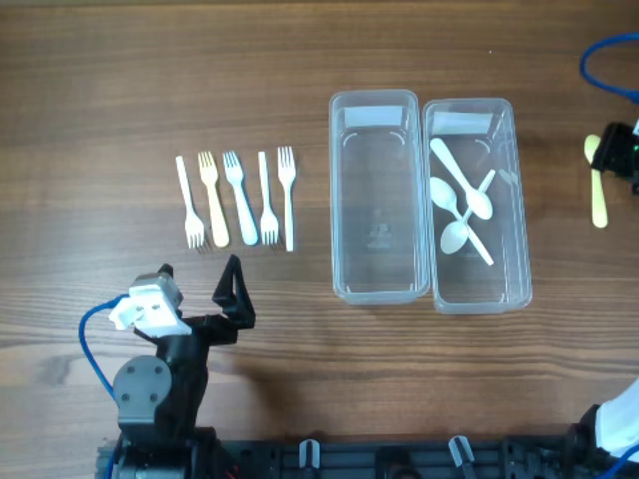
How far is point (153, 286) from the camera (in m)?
0.74
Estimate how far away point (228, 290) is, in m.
0.68
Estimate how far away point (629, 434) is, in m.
0.63
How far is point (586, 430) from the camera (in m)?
0.71
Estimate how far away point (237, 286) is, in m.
0.73
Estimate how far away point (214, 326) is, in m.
0.68
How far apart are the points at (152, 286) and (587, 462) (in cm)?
55.1
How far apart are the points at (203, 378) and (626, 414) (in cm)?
45.9
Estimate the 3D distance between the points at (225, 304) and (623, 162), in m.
0.56
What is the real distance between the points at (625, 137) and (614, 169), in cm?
4.5
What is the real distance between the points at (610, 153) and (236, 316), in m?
0.54
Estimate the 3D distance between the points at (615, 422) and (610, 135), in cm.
39.4
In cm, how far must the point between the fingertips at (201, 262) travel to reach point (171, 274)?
4.9
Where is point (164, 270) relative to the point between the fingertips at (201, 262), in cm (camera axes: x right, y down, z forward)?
-4.8, 1.0, 0.4
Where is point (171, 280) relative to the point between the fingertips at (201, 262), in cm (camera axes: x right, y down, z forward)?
-4.3, 2.3, 1.4
